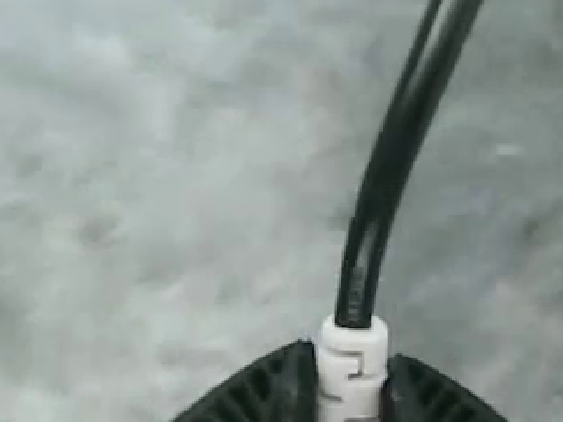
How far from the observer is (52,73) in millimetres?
159

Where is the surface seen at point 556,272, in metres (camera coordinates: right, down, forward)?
(0.052, 0.012, 0.147)

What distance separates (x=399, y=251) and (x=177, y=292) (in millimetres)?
45

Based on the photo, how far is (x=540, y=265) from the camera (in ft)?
0.484

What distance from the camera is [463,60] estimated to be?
0.471ft

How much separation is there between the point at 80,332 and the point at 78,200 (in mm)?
27

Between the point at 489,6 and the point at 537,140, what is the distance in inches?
1.01

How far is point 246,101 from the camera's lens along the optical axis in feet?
0.499

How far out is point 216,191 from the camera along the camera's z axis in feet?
0.513

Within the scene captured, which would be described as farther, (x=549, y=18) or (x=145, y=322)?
(x=145, y=322)

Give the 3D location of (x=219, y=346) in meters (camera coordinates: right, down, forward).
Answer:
(-0.012, 0.027, 0.162)

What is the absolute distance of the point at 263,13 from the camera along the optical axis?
5.87 inches

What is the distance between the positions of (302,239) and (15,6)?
0.225 feet

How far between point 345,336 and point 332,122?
0.146ft

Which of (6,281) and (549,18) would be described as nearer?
(549,18)

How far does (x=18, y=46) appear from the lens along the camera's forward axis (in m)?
0.159

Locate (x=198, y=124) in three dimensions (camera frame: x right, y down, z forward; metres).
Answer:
(-0.015, -0.016, 0.155)

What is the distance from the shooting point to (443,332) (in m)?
0.153

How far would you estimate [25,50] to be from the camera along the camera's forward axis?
15.9cm
